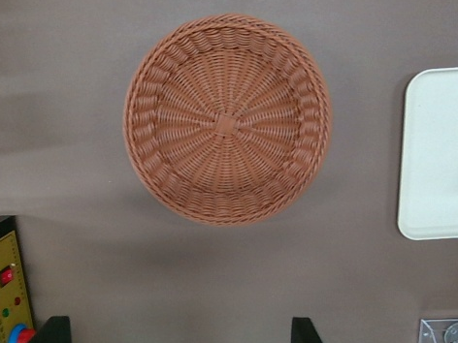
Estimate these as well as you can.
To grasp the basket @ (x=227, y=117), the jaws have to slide right.
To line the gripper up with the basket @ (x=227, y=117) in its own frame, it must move 112 millimetres up.
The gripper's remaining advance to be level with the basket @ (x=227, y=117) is 433 millimetres.
